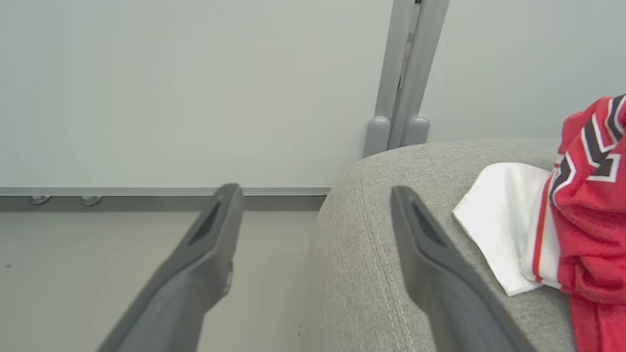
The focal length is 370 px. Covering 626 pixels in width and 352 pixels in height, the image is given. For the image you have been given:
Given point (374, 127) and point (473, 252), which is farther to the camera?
point (374, 127)

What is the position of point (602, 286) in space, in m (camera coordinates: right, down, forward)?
(0.145, 0.055, 0.183)

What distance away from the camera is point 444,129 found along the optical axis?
68.6 centimetres

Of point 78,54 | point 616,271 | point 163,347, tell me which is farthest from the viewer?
point 78,54

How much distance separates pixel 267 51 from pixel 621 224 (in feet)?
1.67

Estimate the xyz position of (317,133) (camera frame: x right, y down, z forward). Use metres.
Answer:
(0.009, -0.078, 0.675)

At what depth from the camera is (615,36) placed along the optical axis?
60.2 cm

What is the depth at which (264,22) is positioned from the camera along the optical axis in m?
0.56

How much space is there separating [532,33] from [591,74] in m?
0.15

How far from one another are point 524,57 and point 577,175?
0.50m

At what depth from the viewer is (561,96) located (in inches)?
26.04

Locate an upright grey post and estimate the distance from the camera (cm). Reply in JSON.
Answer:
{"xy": [422, 33], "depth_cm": 58.6}

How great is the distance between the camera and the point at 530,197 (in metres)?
0.25

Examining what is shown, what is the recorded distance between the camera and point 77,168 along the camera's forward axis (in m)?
0.68

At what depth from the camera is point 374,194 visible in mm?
333

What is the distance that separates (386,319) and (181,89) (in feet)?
1.68

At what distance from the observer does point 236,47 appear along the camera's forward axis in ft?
1.90

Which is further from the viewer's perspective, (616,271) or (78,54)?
(78,54)
